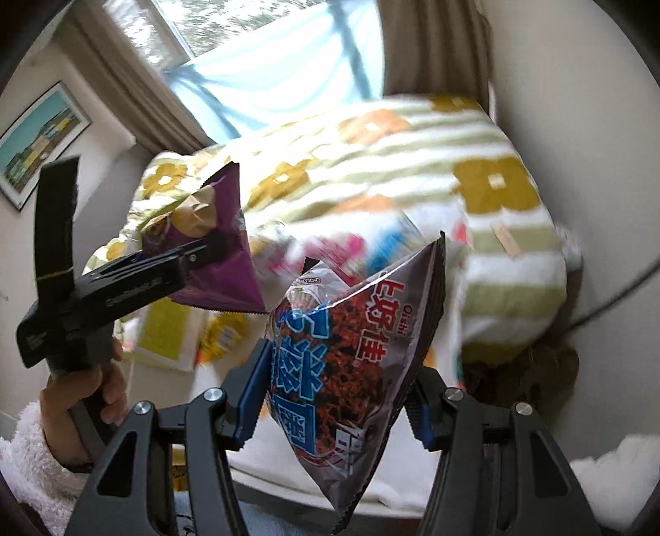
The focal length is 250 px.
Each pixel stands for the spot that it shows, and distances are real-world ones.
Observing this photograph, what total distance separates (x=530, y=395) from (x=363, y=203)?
77.7cm

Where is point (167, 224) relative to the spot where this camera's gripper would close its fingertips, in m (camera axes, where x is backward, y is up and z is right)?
(-0.087, 0.095, -0.170)

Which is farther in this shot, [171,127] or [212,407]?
[171,127]

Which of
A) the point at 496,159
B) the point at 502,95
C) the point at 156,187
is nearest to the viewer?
the point at 496,159

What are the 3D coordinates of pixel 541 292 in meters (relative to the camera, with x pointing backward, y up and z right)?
(-0.412, -0.024, 0.451)

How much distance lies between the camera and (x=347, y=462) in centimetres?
7.4

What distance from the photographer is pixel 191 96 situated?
110.3 centimetres

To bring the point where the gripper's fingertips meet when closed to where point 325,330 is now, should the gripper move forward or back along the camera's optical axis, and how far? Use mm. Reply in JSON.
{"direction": "back", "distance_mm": 46}

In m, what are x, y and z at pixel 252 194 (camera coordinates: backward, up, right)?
(-0.867, 0.320, -0.293)

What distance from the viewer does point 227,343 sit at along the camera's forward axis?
32.5 centimetres

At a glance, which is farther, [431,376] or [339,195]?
[339,195]

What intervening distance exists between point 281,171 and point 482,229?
28.24 inches

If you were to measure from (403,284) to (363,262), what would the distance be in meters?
0.234

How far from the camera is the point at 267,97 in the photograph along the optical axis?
1.173 m

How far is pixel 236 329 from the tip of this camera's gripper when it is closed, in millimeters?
248

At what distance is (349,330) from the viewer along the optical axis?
0.080 metres

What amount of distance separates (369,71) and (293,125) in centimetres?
55.5

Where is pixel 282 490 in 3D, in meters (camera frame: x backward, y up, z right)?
(-0.231, -0.257, -0.061)

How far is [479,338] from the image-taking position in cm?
47.8

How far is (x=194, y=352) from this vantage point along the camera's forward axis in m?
0.361

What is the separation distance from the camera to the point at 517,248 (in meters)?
0.454

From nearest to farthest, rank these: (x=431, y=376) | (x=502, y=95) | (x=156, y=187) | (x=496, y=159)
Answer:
(x=431, y=376) → (x=496, y=159) → (x=502, y=95) → (x=156, y=187)

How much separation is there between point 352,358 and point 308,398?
22 mm

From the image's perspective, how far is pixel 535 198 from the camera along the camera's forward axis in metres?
0.477

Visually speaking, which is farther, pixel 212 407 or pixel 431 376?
pixel 431 376

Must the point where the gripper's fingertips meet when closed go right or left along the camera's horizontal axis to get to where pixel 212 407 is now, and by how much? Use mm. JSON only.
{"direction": "left", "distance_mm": 40}

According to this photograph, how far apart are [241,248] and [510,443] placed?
261 millimetres
